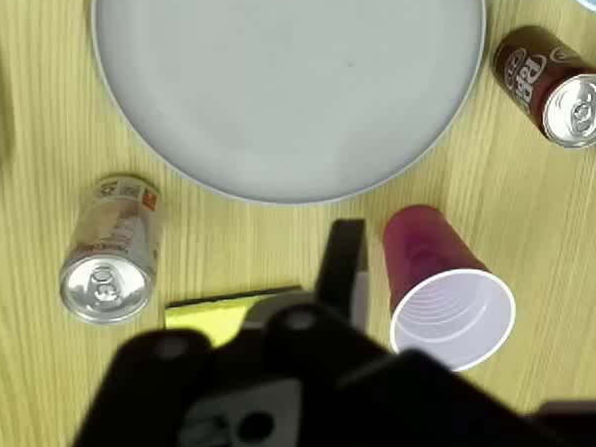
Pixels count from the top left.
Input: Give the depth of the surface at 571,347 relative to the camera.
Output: Roughly 70 centimetres from the viewpoint.
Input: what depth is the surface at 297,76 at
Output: I'd estimate 53 centimetres.
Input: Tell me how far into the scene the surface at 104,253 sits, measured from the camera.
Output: Roughly 47 centimetres from the viewpoint.
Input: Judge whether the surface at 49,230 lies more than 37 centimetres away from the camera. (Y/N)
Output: Y
